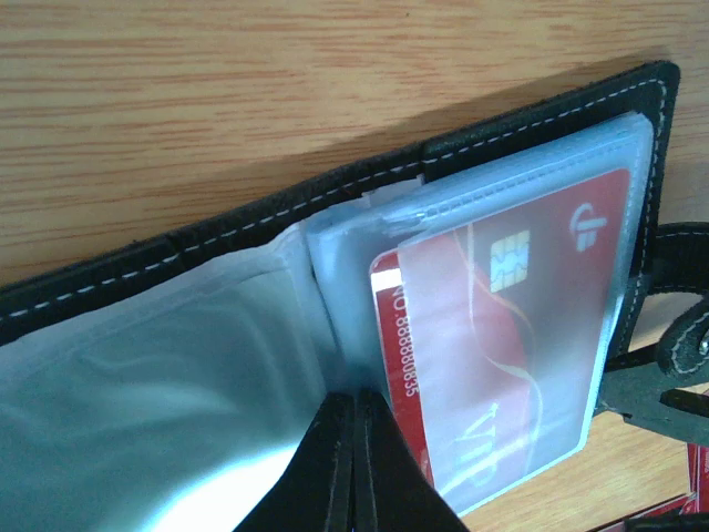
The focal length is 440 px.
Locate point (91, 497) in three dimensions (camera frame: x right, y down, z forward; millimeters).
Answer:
(-44, 40, 73)

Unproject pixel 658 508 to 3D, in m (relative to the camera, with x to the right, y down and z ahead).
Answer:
(0.146, 0.116, 0.204)

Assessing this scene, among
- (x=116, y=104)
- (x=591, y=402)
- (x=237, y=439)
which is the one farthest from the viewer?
(x=591, y=402)

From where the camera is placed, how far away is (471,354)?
0.08 metres

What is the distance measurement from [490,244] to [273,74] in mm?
44

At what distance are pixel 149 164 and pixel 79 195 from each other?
0.01 metres

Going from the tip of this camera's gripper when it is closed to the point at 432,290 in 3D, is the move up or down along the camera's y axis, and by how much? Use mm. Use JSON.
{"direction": "up", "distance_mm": 29}

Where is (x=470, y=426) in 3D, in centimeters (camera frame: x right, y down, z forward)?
(2.6, 3.5, 9.4)

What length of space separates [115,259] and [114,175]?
12 mm

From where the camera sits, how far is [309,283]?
71mm

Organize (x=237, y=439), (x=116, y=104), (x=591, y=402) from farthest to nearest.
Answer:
1. (x=591, y=402)
2. (x=237, y=439)
3. (x=116, y=104)

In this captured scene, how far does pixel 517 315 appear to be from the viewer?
0.08 metres

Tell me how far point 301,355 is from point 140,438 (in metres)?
0.03

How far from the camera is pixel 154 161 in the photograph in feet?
0.20

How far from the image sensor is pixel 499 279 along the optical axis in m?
0.08

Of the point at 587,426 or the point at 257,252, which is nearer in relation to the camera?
the point at 257,252

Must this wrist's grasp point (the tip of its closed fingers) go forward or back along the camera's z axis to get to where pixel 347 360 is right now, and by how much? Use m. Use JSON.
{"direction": "back", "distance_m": 0.017}

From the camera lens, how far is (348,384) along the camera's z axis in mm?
82

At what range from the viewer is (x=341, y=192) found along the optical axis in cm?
7.0

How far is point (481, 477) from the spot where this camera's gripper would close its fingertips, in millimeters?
38

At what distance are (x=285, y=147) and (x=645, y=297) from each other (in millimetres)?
101

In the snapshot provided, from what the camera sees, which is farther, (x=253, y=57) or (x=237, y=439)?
(x=237, y=439)

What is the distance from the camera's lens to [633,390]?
0.11 meters

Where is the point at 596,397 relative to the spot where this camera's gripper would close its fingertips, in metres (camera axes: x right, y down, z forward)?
(0.067, 0.003, 0.024)

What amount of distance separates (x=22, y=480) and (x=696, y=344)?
4.93 inches

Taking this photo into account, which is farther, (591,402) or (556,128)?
(591,402)

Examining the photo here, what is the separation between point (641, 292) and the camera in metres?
0.11
